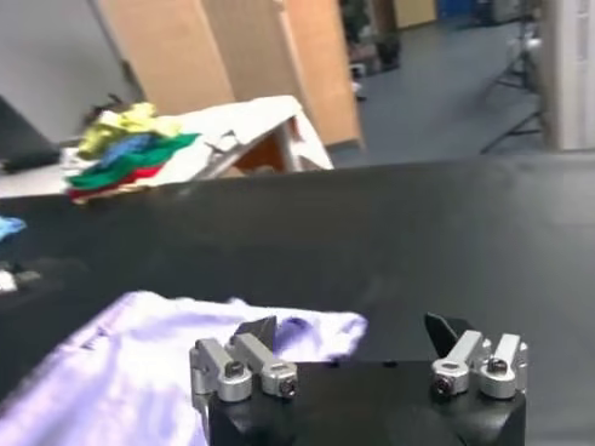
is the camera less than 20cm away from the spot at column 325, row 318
no
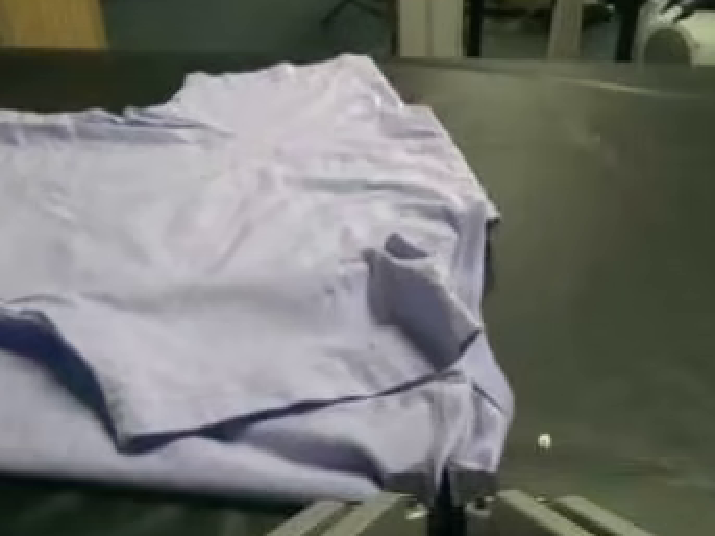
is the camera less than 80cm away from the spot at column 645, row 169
yes
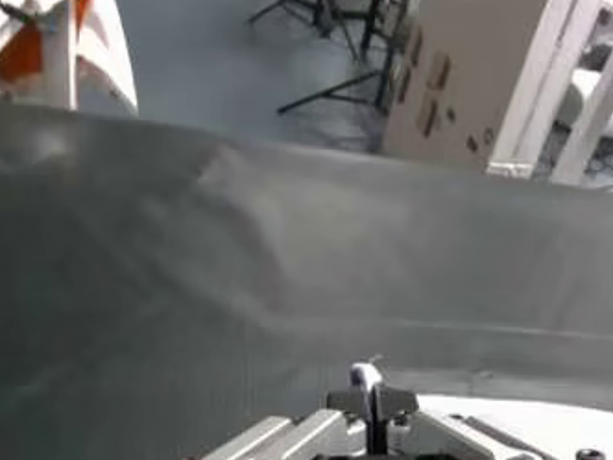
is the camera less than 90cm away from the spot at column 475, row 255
yes
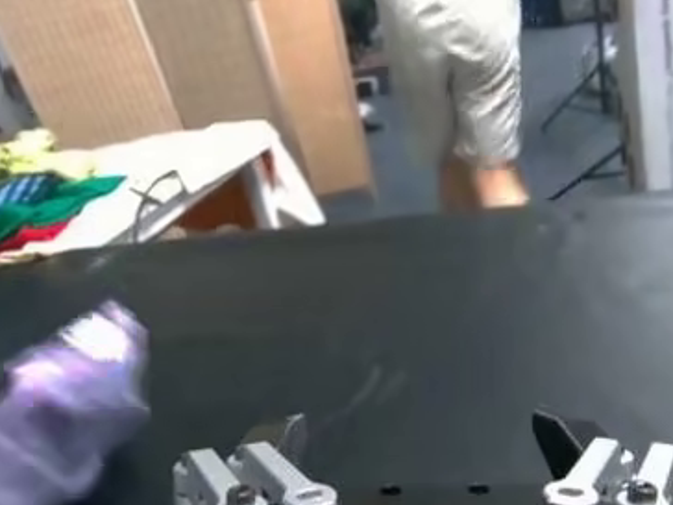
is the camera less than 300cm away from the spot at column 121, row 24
yes
